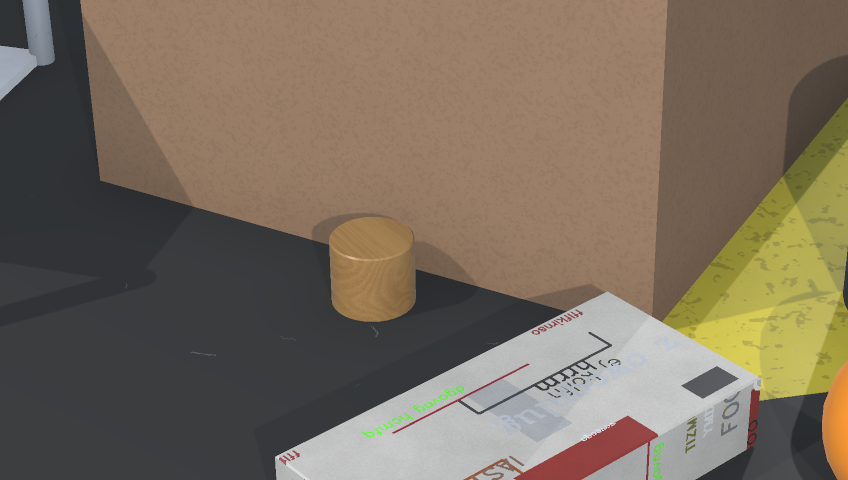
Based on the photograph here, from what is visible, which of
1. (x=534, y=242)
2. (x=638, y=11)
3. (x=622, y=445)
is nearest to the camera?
(x=622, y=445)

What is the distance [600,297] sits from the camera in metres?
0.868

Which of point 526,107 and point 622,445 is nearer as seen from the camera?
point 622,445

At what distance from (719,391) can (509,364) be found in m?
0.084

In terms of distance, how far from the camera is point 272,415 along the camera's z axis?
33.72 inches

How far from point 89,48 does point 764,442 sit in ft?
1.249

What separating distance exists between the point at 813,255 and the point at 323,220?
0.230 metres

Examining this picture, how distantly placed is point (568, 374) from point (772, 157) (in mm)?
233

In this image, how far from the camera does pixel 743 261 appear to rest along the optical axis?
95.5cm

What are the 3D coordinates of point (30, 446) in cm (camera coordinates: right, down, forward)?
(-16.1, 8.4, 84.1)

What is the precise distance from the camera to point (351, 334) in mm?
908

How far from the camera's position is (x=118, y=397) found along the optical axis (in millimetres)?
869

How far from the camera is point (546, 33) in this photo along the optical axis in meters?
0.857

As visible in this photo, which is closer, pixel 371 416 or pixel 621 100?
pixel 371 416

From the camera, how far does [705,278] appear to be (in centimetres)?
94.3

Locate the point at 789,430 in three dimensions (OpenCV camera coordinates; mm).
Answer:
(149, 78, 842)

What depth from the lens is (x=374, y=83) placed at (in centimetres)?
91.5

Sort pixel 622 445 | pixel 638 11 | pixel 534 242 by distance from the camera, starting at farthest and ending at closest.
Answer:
pixel 534 242 → pixel 638 11 → pixel 622 445

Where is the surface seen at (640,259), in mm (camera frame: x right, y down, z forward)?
(93, 8, 887)

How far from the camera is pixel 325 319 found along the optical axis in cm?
91.9

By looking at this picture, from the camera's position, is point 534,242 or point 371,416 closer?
point 371,416

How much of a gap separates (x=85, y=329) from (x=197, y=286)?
0.058 metres

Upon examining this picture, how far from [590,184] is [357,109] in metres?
0.116
